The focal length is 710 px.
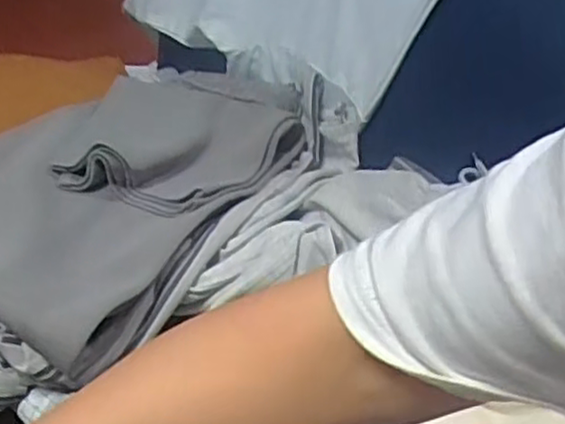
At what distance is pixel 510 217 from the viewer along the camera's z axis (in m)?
0.242

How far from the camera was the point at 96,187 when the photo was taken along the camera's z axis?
2.304ft

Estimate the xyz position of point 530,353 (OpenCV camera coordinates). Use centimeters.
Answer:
(8.5, 4.9, 24.6)

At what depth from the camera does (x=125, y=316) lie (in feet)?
1.890

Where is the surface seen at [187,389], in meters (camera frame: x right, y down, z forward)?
(-0.038, 0.070, 0.276)

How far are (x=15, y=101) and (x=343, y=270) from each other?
0.805 meters

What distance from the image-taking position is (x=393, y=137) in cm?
77.3

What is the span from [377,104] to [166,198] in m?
0.234

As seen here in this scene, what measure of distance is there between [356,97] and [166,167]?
0.707 feet

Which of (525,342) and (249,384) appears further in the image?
(249,384)

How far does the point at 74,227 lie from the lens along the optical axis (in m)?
0.666

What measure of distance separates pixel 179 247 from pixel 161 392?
361 mm

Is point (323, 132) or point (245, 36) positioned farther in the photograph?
point (245, 36)

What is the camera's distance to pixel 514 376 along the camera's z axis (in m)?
0.257

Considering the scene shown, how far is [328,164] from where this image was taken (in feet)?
2.457

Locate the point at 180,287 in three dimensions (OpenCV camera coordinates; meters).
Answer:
(-0.090, 0.066, 0.612)

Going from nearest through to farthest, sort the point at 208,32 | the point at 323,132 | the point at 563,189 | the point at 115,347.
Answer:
the point at 563,189
the point at 115,347
the point at 323,132
the point at 208,32

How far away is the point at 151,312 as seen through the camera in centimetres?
60.2

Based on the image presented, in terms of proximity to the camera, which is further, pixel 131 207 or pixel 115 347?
pixel 131 207

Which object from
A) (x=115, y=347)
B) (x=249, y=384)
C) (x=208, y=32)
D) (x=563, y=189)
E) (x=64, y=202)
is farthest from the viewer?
(x=208, y=32)

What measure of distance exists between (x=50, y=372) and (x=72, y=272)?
0.091 m

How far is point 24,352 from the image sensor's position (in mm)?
549

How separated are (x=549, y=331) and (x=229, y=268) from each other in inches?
15.92
